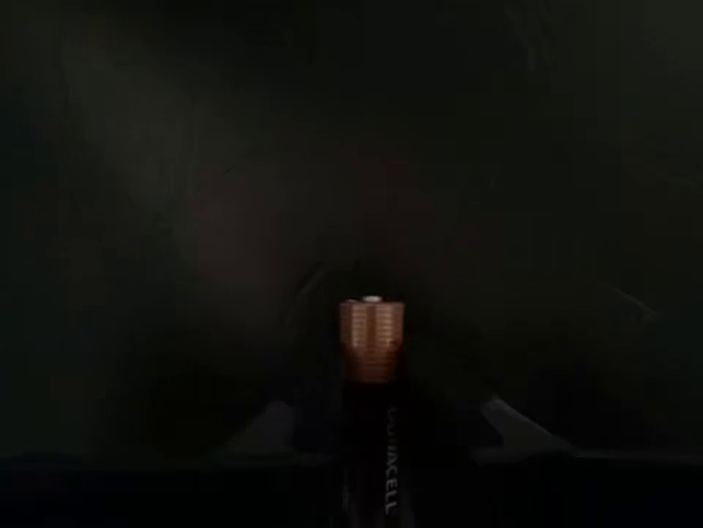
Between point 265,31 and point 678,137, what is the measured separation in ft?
0.270

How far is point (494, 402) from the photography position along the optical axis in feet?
0.237

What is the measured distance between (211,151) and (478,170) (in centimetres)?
5.2

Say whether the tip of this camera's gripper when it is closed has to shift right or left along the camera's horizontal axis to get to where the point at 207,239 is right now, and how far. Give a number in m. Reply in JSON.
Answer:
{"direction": "left", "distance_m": 0.031}

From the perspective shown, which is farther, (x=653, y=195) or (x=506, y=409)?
(x=653, y=195)

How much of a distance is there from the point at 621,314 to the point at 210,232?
8.0 centimetres

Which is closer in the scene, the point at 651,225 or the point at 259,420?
the point at 259,420

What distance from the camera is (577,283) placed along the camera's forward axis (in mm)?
93

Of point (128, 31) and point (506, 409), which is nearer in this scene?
point (506, 409)

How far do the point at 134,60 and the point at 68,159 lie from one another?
0.95 inches

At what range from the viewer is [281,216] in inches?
3.63

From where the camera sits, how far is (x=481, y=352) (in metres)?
0.093

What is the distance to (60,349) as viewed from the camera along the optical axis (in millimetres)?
93

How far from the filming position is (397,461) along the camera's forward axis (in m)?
0.093

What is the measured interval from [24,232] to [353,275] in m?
0.068

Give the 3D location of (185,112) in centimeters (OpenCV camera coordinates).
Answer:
(-3.3, -3.0, 9.3)

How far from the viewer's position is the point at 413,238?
9.3cm

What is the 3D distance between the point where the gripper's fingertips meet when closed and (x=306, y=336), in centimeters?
2.0

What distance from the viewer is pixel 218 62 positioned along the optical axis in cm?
9.3

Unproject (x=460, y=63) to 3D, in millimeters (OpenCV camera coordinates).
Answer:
(21, -39, 94)

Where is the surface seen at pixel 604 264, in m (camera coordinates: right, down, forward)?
(0.048, 0.000, 0.094)

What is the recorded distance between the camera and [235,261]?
9.2 centimetres

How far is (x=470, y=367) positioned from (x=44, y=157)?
0.313ft

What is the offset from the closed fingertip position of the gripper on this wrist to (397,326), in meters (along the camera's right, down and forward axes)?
(0.005, -0.007, -0.016)

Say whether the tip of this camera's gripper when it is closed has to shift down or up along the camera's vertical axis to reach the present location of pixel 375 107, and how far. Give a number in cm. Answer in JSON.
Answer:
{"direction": "up", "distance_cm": 4.9}
